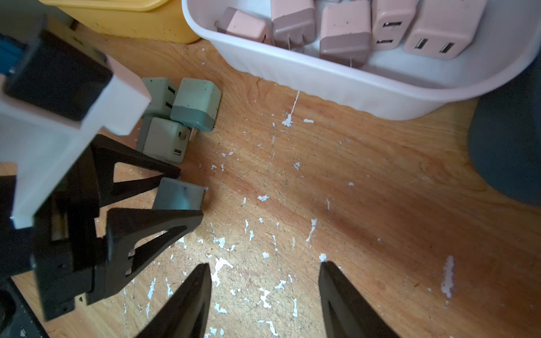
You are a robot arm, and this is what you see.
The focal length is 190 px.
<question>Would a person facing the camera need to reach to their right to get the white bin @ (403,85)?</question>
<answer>no</answer>
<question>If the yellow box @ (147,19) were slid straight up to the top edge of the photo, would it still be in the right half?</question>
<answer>no</answer>
